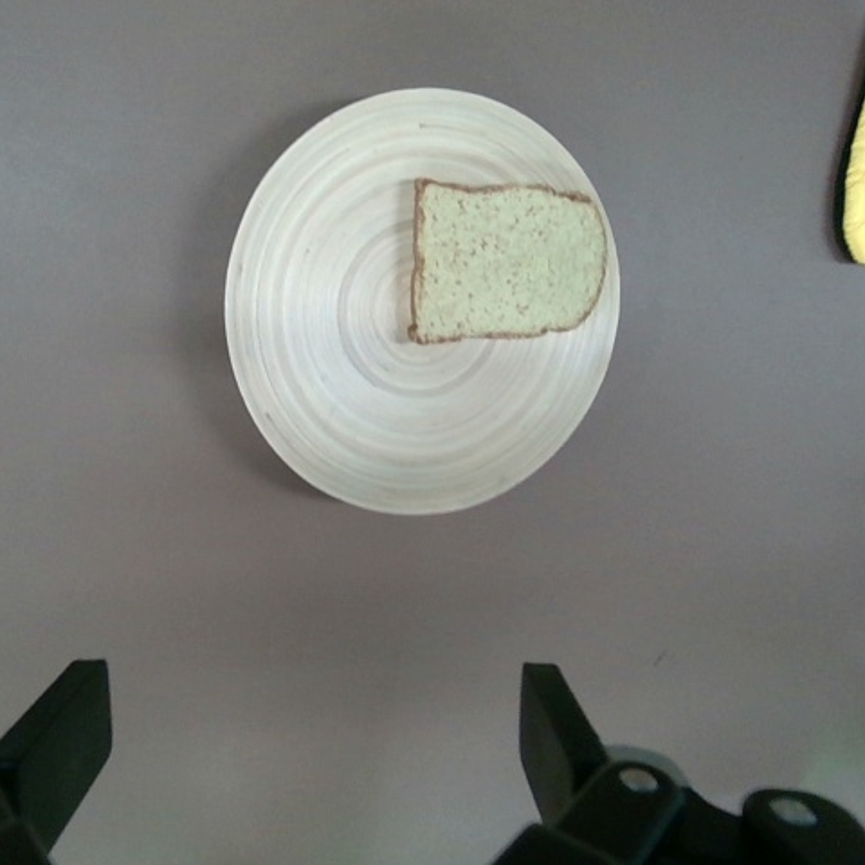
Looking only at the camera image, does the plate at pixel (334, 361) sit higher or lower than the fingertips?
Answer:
Higher
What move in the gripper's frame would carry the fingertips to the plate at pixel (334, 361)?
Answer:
Left 0.9 cm, then up 8.9 cm, then forward 36.9 cm
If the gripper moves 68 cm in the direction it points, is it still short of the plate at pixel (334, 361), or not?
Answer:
No
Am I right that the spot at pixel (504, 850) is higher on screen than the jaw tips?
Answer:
No
